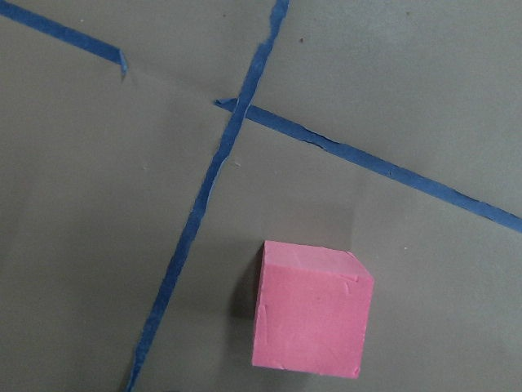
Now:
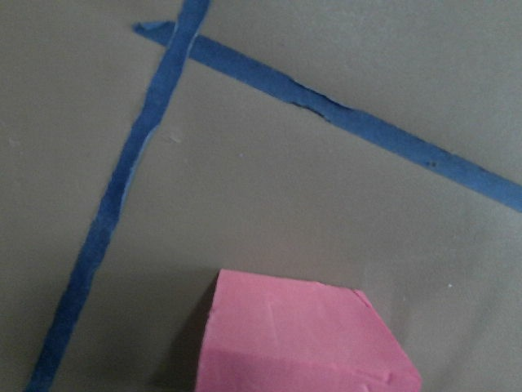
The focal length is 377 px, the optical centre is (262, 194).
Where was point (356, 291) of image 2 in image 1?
[347, 252]
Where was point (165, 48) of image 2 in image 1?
[231, 113]
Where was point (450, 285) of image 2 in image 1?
[405, 248]
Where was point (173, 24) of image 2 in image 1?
[236, 99]
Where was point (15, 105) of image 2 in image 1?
[147, 147]
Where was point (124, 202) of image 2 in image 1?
[208, 201]
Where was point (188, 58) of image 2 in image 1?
[244, 118]
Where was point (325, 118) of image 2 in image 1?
[323, 148]
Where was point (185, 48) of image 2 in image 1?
[243, 112]
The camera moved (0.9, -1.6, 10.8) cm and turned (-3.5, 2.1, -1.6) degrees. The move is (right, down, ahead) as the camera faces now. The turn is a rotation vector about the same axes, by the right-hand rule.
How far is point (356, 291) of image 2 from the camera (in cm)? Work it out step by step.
In image 1: (347, 252)
Lens distortion: small
With the camera's turn undone = (347, 252) rotated by (3.5, -2.1, 1.6) degrees = (331, 230)
Disparity in y = 230 - 291 = -61 px
Pixels from centre = 230 - 194 = 36 px
Depth = (focal length × move down - pixels from centre × move ahead) / disparity = (377 × (-1.6) - 36 × 10.8) / (-61) = (-603.2 - 388.8) / (-61) = -992 / (-61) = 16.3 cm
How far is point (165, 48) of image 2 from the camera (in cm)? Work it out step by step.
In image 1: (231, 113)
Lens distortion: small
With the camera's turn undone = (231, 113) rotated by (3.5, -2.1, 1.6) degrees = (219, 87)
Disparity in x = 219 - 165 = 54 px
Pixels from centre = 219 - 262 = -43 px
Depth = (focal length × move right - pixels from centre × move ahead) / disparity = (377 × 0.9 - (-43) × 10.8) / 54 = (339.3 - (-464.4)) / 54 = 803.7 / 54 = 14.9 cm
